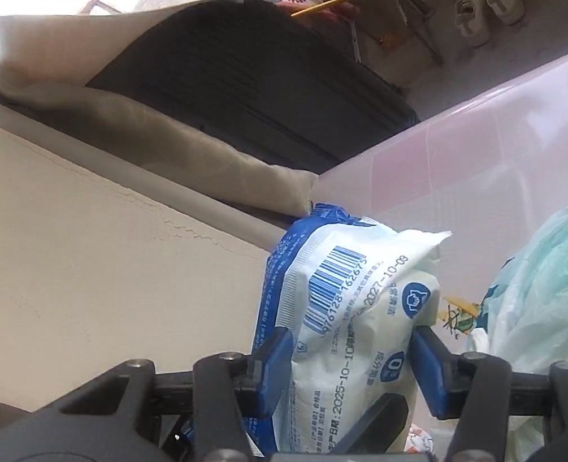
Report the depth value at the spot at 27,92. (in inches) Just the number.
18
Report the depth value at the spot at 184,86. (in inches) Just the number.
25
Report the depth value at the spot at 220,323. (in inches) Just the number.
21
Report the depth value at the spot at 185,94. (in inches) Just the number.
25
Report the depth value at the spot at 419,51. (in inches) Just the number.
50
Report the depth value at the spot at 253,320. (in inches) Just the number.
22
